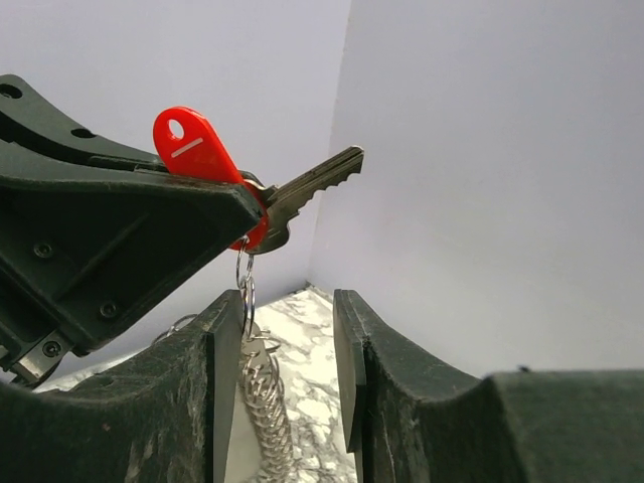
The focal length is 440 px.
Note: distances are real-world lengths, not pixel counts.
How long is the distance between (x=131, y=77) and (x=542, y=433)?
652mm

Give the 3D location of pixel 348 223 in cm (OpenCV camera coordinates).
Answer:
(5.5, -3.7, 91.8)

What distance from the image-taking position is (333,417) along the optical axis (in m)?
0.661

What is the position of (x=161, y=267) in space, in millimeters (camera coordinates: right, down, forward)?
(-53, 8, 142)

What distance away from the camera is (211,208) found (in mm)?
127

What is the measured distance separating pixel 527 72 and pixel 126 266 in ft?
2.098

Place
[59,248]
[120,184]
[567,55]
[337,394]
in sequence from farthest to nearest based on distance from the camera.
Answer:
[337,394] → [567,55] → [59,248] → [120,184]

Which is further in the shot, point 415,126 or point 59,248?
point 415,126

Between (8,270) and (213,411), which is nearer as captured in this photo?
(213,411)

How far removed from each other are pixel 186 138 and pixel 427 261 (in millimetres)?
718

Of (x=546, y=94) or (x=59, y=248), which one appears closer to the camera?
(x=59, y=248)

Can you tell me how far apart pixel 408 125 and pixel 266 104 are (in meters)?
0.251

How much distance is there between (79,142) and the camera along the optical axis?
15.2cm

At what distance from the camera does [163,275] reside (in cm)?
14.3

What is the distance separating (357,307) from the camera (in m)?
0.123

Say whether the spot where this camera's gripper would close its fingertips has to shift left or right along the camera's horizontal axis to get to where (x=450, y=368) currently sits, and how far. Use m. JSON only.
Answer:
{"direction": "right", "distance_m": 0.035}

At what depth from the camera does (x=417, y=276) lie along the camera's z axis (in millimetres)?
828

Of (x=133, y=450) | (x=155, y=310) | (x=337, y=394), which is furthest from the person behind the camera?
(x=155, y=310)

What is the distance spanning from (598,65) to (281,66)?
1.534 feet

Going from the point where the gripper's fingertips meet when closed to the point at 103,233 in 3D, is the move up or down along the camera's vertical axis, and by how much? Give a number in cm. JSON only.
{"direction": "up", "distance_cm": 2.2}

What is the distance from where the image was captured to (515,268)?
27.31 inches

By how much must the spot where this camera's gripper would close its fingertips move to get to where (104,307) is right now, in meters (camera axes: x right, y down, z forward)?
(-0.066, 0.004, 0.003)

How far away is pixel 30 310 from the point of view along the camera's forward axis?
0.150 meters

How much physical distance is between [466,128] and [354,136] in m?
0.231

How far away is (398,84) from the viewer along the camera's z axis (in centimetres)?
76.4

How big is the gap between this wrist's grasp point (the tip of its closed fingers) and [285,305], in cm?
77.8

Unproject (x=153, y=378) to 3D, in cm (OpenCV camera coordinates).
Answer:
(-2.9, 2.4, 7.4)
